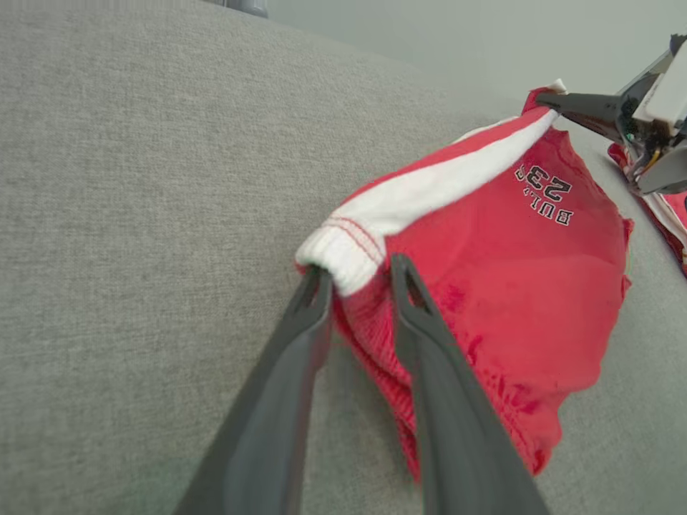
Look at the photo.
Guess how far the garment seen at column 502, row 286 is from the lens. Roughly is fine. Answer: 196 mm.
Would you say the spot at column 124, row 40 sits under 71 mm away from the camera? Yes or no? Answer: No.
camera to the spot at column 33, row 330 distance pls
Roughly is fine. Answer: 106 mm.
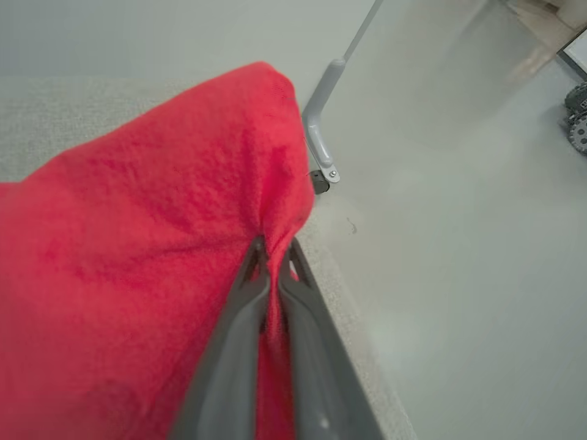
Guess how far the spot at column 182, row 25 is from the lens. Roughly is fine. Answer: 449 mm.
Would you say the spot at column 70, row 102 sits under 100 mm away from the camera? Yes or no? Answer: No.
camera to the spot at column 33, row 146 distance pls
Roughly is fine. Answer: 176 mm.
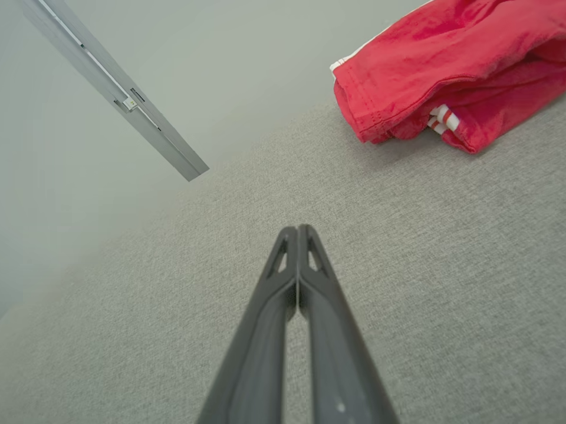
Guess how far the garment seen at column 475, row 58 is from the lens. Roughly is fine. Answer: 173 mm.
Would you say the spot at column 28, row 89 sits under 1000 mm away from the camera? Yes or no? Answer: Yes.
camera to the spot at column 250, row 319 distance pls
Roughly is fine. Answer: 69 mm.
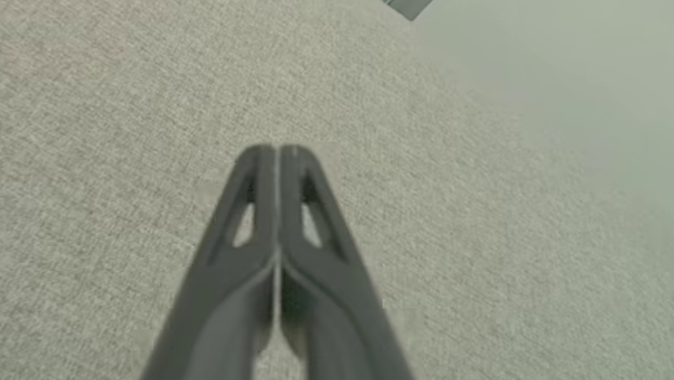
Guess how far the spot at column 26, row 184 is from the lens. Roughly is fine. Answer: 179 mm.
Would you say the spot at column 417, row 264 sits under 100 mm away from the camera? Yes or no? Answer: No.
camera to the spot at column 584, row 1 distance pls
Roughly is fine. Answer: 740 mm.
